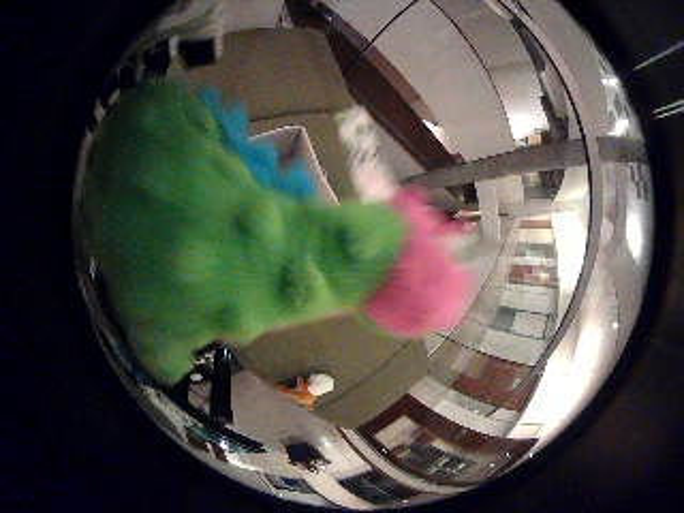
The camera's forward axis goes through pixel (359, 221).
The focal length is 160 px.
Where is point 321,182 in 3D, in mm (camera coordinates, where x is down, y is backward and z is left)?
(-77, -337, 91)

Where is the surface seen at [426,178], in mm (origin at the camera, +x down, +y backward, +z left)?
(-1356, -5179, -2121)

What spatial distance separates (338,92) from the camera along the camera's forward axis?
1.730 feet

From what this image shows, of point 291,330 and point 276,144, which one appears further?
point 291,330

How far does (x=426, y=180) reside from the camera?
5191 mm

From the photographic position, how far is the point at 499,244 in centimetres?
382.6

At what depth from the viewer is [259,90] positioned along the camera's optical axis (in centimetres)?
37.4

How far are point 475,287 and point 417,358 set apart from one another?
297.5 cm

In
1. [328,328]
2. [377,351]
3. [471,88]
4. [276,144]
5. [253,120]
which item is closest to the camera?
[276,144]

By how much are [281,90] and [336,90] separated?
21.6 cm

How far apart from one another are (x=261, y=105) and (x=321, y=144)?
0.788 feet

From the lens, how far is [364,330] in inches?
22.45

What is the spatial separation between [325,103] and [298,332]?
79.9cm

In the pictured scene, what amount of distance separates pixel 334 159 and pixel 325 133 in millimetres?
96

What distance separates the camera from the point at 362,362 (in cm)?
55.8

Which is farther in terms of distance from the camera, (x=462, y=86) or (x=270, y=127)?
(x=462, y=86)

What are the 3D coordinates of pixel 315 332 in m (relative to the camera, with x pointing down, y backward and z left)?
(0.391, -0.467, 0.167)

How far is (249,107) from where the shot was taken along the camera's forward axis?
14.35 inches

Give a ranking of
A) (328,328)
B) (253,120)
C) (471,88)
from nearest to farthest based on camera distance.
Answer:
(253,120)
(328,328)
(471,88)

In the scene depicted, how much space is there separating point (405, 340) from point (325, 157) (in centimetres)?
93.4

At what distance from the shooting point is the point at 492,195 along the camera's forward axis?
391.2cm

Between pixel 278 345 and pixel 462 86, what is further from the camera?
pixel 462 86

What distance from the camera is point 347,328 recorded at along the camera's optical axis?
1.745 ft
